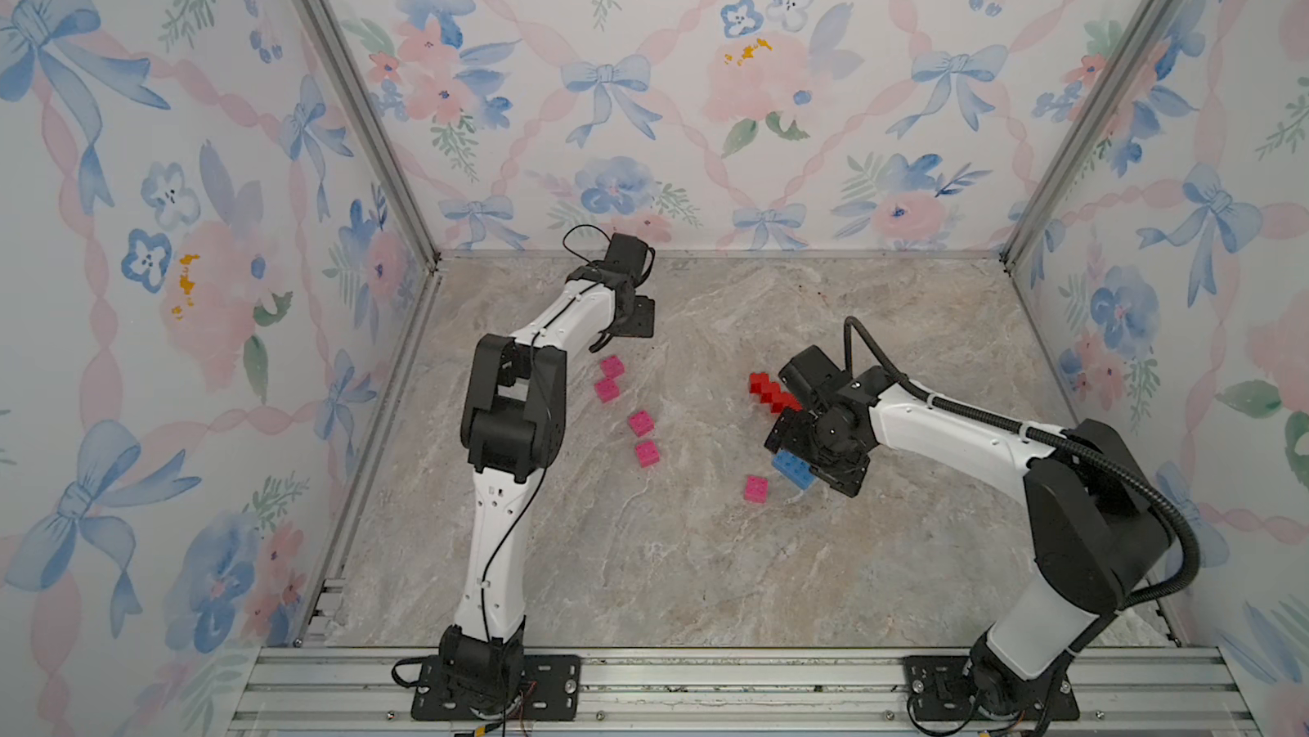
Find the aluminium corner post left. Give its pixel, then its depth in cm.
(418, 226), 118.3 cm
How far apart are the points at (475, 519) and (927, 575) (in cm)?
61.2
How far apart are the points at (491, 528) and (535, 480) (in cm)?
7.8
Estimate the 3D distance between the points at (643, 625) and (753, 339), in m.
0.50
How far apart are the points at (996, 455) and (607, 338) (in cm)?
39.4
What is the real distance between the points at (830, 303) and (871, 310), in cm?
7.8
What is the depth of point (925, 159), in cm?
110.2
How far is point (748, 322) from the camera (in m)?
1.13
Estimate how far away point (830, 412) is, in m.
0.68
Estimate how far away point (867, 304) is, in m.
1.16
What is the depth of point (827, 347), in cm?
109.9
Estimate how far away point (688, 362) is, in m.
1.08
